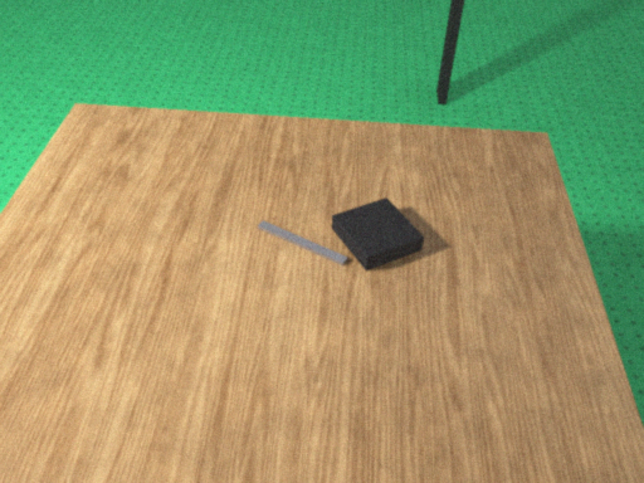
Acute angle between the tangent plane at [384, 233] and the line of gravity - 90 degrees
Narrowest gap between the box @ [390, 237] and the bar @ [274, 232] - 1.5 cm
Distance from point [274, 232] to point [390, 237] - 21.4 cm
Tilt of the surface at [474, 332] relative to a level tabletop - 0 degrees
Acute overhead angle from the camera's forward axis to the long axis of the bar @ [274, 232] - 60 degrees
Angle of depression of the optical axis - 43 degrees
